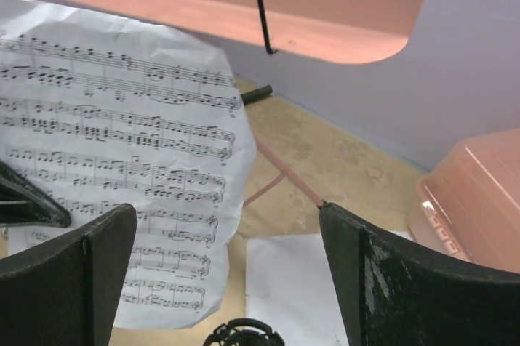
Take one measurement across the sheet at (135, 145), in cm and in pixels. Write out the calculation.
Real span ≈ 18.3 cm
Edges: (19, 173), (245, 119)
Span in pixels = √((245 - 19)² + (173 - 119)²) = 232 px
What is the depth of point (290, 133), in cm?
72.1
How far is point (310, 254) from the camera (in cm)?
54.3
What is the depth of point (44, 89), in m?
0.213
